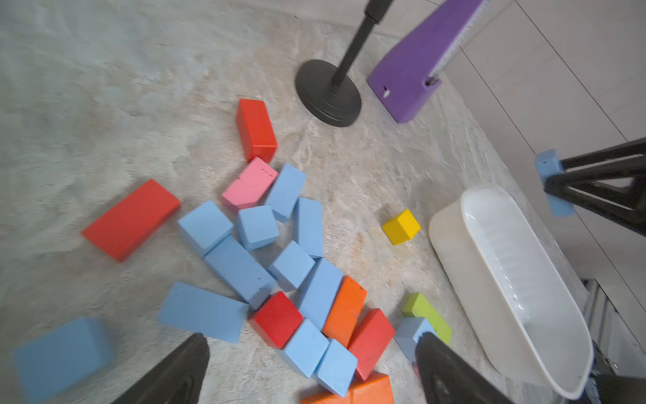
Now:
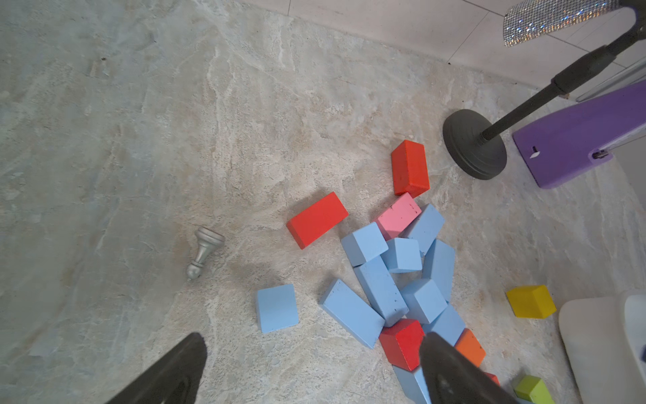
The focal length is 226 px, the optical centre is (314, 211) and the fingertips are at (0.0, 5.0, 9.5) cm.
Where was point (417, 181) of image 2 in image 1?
[262, 142]
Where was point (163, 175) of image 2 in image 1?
out of view
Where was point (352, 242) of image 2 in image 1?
[183, 231]
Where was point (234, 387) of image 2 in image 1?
out of view
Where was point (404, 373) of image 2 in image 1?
[280, 351]
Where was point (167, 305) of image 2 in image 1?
out of view
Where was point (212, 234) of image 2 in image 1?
out of view
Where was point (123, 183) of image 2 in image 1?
out of view
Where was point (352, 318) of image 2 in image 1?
[204, 320]
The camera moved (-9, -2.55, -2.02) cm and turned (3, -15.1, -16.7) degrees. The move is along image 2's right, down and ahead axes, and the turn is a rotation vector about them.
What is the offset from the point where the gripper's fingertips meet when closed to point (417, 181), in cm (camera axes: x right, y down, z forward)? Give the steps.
Same point in image 1: (262, 142)
Lens distortion: small
Without the rotation = (262, 142) rotated by (-3, 15.1, 16.7) degrees = (342, 152)
Parallax in x = 342 - 417 = -75 px
Pixels from centre = 342 - 314 = 28 px
Depth = (focal length * move right - pixels from centre * move ahead) / parallax = (226 * (-9) - 28 * (-2.02)) / (-75) = (-2034 - (-56.56)) / (-75) = -1977.44 / (-75) = 26.4 cm
Right of the camera ~ 12.1 cm
Down from the camera ~ -3.2 cm
Offset = (right, down, depth) - fingertips = (12.1, -3.2, 26.4) - (0.0, 5.0, 9.5) = (12.1, -8.2, 16.9) cm
Between the fingers? no
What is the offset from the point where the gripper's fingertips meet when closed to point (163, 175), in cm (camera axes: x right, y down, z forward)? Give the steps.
Same point in image 1: out of view, so can't triangulate
Estimated depth ~ 20.2 cm
Right of the camera ~ -13.5 cm
Down from the camera ~ -3.0 cm
Offset = (right, down, depth) - fingertips = (-13.5, -3.0, 20.2) - (0.0, 5.0, 9.5) = (-13.5, -8.0, 10.7) cm
Between the fingers? no
